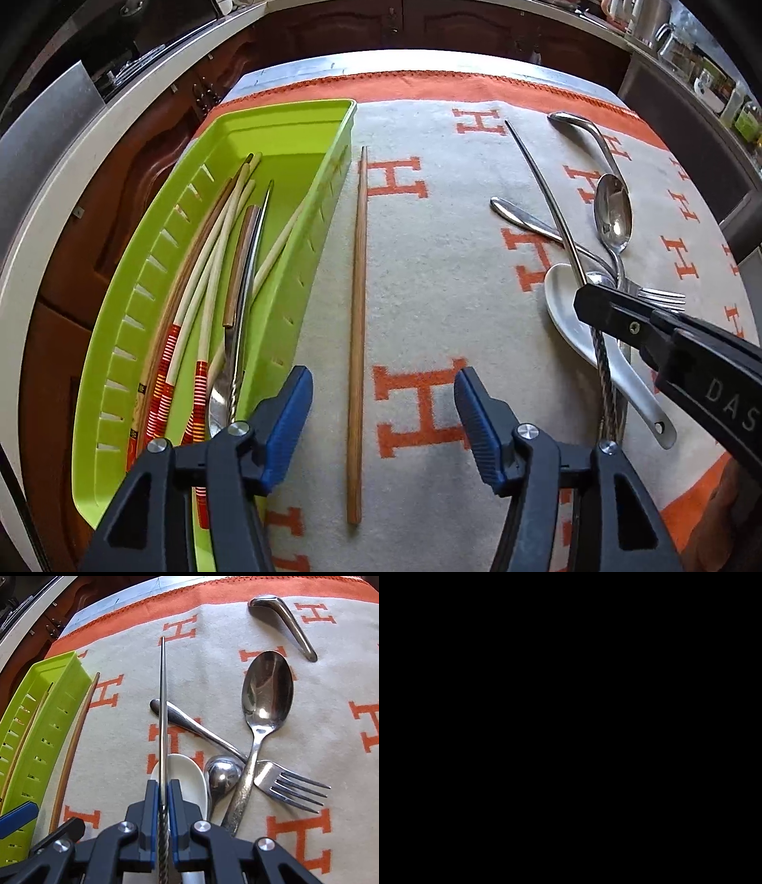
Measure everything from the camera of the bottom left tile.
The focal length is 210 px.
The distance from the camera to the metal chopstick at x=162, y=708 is 0.155 m.
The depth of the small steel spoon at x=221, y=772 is 0.141 m.
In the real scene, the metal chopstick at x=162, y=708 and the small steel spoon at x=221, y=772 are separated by 0.064 m, point to point.
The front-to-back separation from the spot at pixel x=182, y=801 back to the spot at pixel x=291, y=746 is 0.037 m.
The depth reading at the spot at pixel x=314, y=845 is 0.100 m.
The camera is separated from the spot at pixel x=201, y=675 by 0.187 m.
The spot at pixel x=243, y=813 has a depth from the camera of 0.124 m.
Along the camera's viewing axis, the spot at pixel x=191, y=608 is 0.248 m out.
